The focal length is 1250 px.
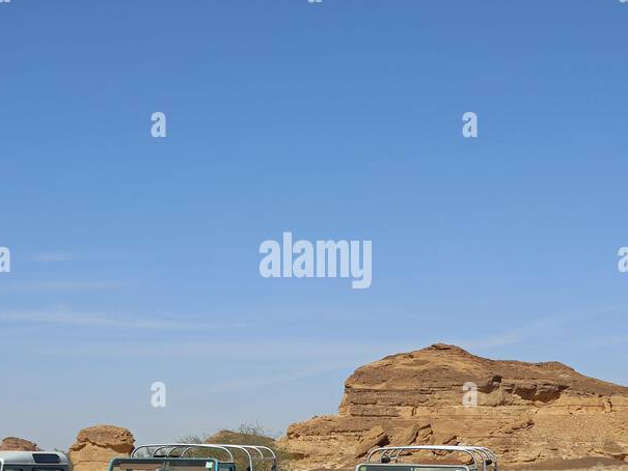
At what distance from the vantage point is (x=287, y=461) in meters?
73.2

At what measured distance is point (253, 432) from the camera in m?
61.7

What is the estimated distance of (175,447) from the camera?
59.5 ft

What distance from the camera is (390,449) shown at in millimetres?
18482

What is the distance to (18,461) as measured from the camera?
17921mm
